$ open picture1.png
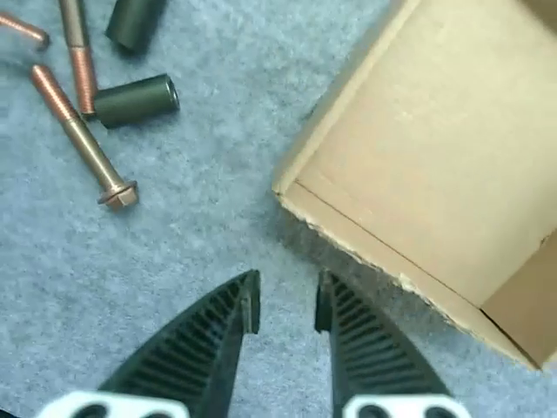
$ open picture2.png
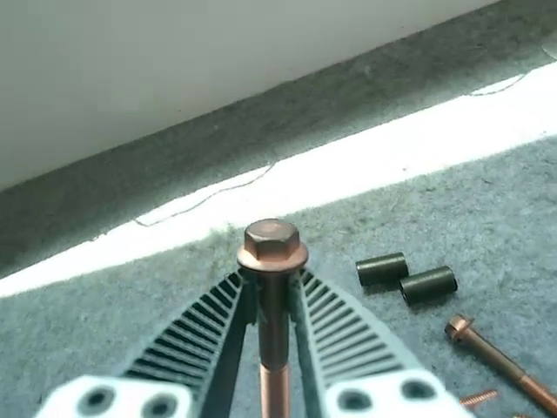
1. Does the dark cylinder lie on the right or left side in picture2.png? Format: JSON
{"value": "right"}
